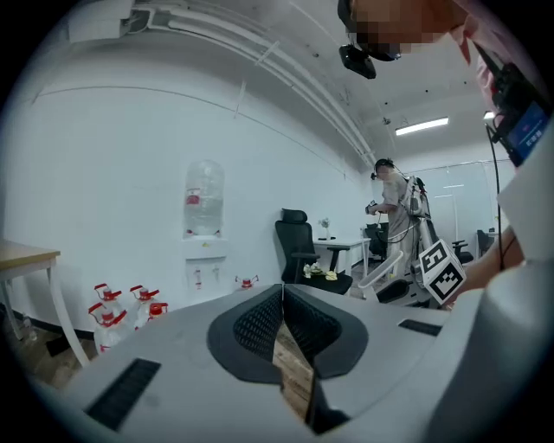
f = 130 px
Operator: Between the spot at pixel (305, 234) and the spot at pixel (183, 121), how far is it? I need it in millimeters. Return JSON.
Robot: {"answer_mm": 1605}
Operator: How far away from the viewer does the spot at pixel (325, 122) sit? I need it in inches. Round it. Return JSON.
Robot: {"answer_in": 94}
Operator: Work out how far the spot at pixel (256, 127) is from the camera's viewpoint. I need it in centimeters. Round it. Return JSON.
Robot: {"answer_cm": 125}
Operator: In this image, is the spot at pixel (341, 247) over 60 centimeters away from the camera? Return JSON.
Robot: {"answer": true}
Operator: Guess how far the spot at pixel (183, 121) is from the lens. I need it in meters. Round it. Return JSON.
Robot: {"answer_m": 0.78}
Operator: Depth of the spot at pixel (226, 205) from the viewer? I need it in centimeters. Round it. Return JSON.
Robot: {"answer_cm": 102}
